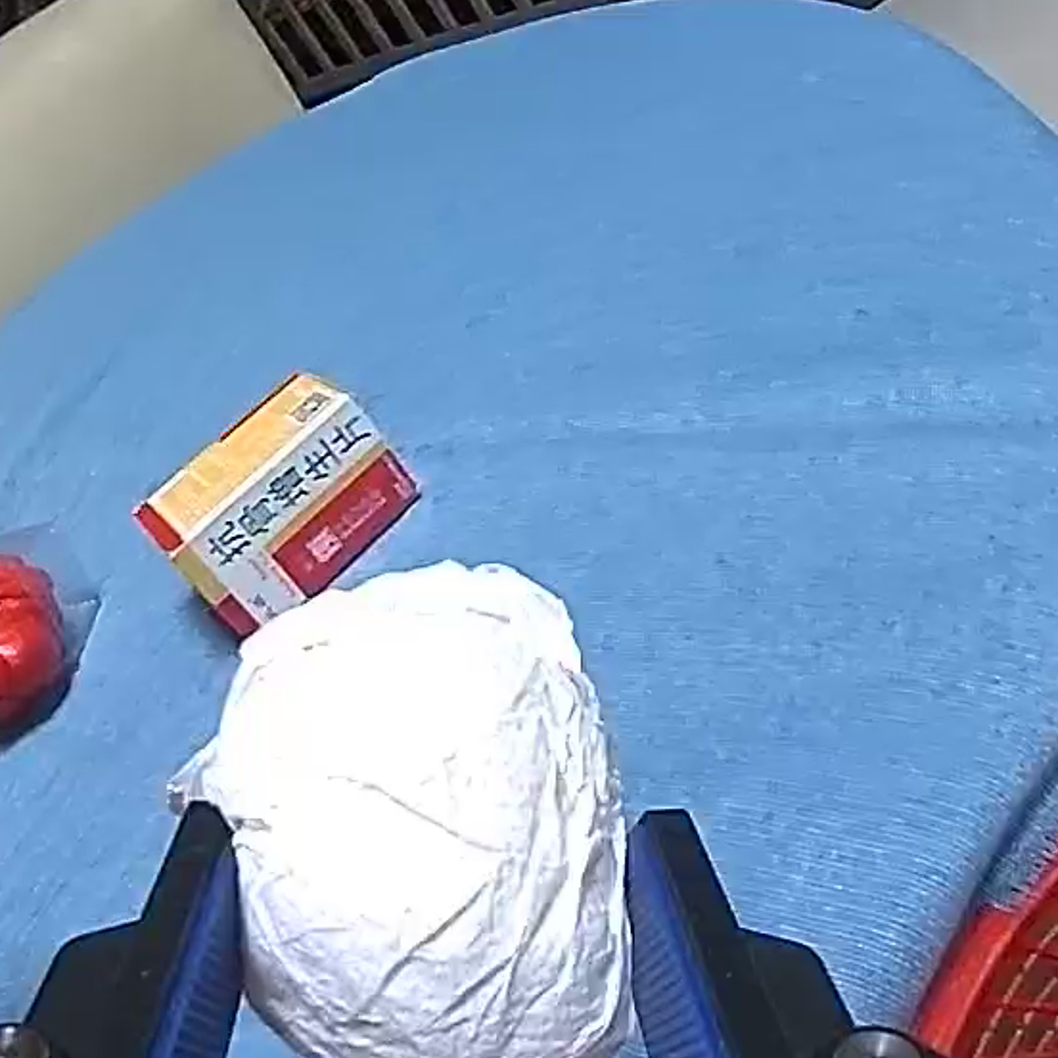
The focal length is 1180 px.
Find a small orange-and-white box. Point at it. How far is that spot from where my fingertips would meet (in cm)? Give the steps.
Where the fingertips would meet: pixel (433, 846), depth ≈ 12.9 cm
Small orange-and-white box: pixel (271, 514), depth ≈ 39.2 cm
Forward = object depth - fingertip depth = 39.2 - 12.9 = 26.3 cm
Right of the fingertips ≈ -5.2 cm
Down from the fingertips ≈ -3.9 cm
Straight-line distance = √(forward² + right² + down²) = √(26.3² + (-5.2)² + (-3.9)²) = 27.1 cm
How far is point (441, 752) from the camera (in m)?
0.109
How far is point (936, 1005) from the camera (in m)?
0.232
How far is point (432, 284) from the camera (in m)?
0.541
